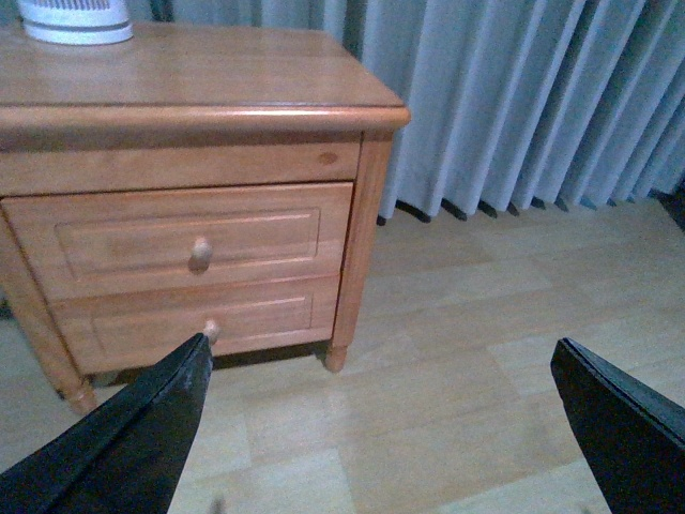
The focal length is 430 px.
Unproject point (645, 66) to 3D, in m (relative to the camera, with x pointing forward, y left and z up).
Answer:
(1.117, -0.801, 0.517)

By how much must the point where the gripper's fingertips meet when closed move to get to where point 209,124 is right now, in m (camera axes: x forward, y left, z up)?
(0.307, 0.136, 0.154)

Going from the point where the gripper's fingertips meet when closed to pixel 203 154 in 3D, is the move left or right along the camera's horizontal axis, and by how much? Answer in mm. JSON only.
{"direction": "left", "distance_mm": 151}

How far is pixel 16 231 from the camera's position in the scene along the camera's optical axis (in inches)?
17.31

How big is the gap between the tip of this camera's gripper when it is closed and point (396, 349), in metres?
0.76

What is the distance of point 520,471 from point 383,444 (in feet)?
0.71

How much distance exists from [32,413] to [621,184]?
1668mm

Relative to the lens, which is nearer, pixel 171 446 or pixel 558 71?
pixel 171 446

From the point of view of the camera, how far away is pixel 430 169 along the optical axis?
1135 mm

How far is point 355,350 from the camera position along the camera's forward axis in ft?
2.70

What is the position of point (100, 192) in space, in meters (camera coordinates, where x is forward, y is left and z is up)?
(0.442, 0.252, 0.074)

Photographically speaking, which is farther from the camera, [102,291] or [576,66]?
[576,66]

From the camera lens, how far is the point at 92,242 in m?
0.47

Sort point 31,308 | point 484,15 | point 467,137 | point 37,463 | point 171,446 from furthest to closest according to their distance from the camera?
point 467,137, point 484,15, point 31,308, point 171,446, point 37,463

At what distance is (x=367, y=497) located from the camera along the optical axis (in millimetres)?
612

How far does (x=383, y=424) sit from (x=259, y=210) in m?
0.42

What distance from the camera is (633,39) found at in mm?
1057

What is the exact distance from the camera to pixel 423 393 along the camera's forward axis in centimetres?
76.3

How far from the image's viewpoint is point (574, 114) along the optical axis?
1.14m

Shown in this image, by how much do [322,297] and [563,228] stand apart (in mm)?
958

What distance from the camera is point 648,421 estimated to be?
7.4cm

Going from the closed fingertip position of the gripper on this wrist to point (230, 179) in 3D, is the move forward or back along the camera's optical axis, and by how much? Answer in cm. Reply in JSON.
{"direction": "forward", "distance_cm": 36.7}

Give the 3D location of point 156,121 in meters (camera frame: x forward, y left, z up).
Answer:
(0.392, 0.171, 0.131)

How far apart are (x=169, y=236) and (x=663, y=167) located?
156.8 centimetres

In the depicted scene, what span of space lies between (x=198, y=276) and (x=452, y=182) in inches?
33.29

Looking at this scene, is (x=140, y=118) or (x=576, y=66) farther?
(x=576, y=66)

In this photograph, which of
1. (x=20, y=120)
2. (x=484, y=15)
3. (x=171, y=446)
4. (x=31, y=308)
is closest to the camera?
(x=171, y=446)
